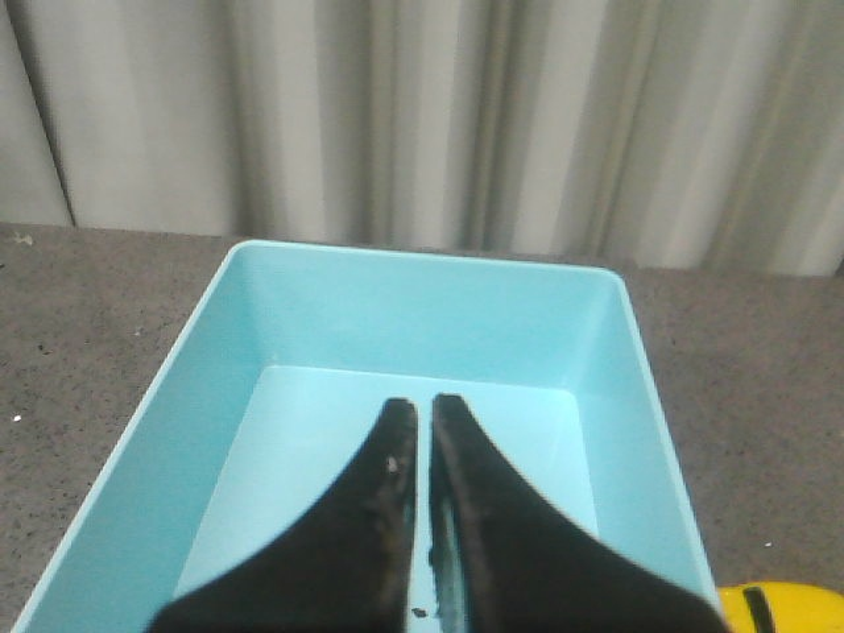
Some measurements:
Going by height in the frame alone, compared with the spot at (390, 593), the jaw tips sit higher.
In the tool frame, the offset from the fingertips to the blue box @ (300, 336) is 7.7 cm left, 10.9 cm down and 29.8 cm forward.
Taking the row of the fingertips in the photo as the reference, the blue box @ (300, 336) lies above it.
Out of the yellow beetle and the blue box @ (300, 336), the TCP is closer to the yellow beetle.
